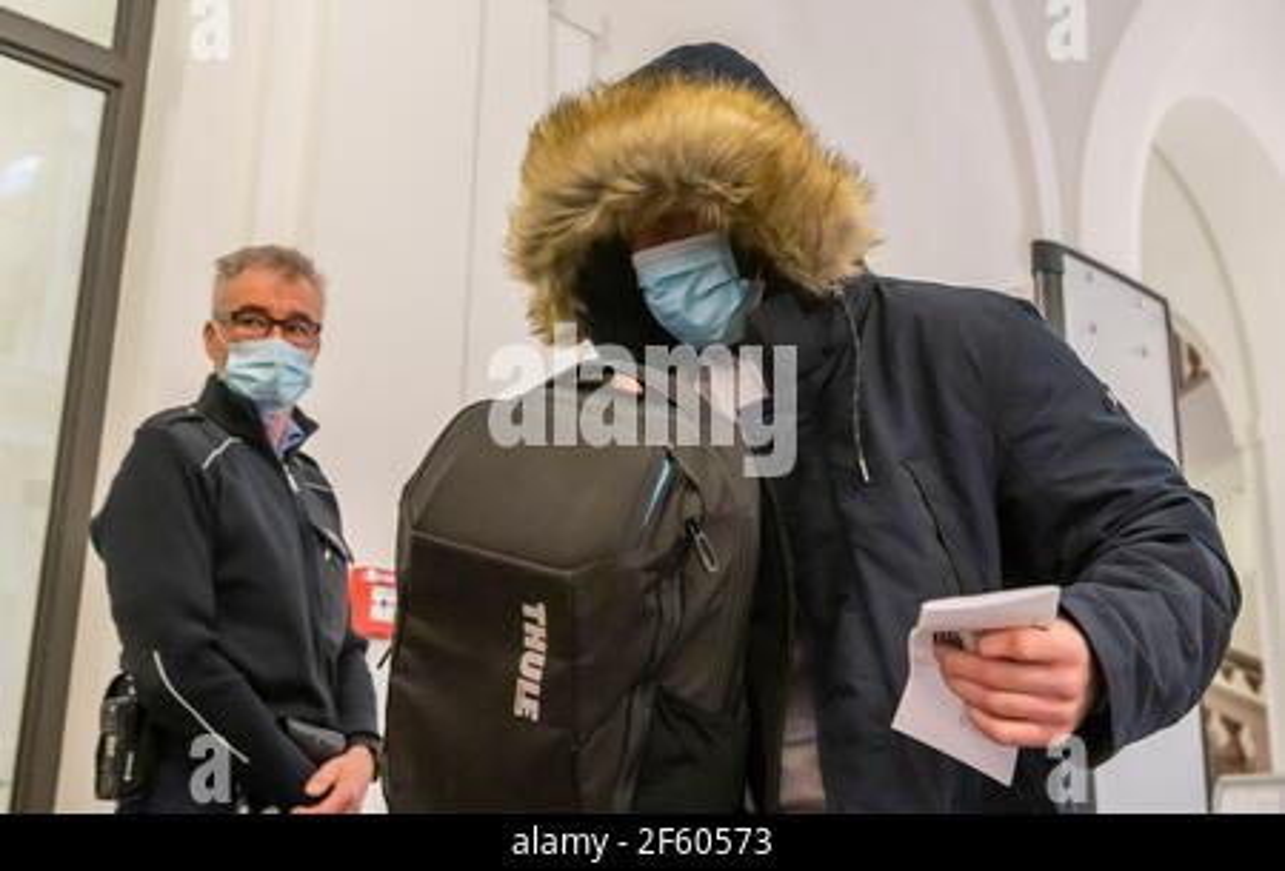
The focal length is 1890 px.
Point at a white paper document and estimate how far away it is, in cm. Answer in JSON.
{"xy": [940, 701], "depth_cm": 171.1}
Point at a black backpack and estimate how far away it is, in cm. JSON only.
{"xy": [575, 618], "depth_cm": 178.5}
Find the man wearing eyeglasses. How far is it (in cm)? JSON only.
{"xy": [244, 572], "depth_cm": 295.6}
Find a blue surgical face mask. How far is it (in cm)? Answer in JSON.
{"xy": [695, 289], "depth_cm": 213.5}
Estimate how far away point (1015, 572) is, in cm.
198.6
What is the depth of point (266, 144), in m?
3.695
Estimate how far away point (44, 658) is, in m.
3.468
